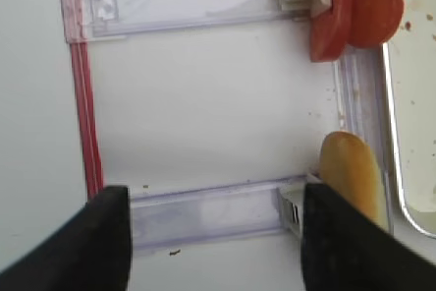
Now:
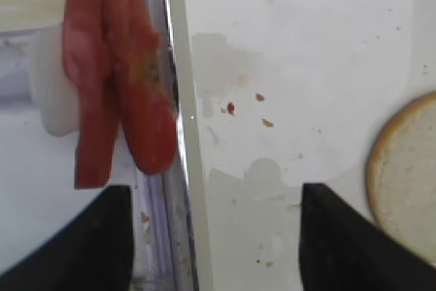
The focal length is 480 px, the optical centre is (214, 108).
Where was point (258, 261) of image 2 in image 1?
[433, 154]
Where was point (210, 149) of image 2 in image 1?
[392, 59]
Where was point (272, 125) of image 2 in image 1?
out of view
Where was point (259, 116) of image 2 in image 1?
[430, 33]
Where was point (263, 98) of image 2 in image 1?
[432, 18]
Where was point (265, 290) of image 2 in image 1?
out of view
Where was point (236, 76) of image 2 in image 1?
[411, 1]
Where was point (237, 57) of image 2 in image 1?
out of view
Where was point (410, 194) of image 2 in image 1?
out of view
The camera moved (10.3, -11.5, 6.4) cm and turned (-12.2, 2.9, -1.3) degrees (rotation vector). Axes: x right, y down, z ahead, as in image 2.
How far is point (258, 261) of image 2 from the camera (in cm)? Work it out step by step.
Same point in image 1: (433, 154)
Lens distortion: small
Corrected for the turn = (433, 154) rotated by (12.2, -2.9, 1.3) degrees = (405, 56)
Disparity in y = 56 − 261 = -205 px
Pixels from centre = 56 − 108 = -52 px
Depth = (focal length × move down − pixels from centre × move ahead) / disparity = (480 × (-11.5) − (-52) × 6.4) / (-205) = (-5520 − (-332.8)) / (-205) = -5187.2 / (-205) = 25.3 cm
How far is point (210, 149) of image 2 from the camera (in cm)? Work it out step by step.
Same point in image 1: (392, 59)
Lens distortion: small
Corrected for the turn = (392, 59) rotated by (12.2, -2.9, 1.3) degrees = (374, -42)
Disparity in y = -42 − 149 = -191 px
Pixels from centre = -42 − 108 = -150 px
Depth = (focal length × move down − pixels from centre × move ahead) / disparity = (480 × (-11.5) − (-150) × 6.4) / (-191) = (-5520 − (-960)) / (-191) = -4560 / (-191) = 23.9 cm
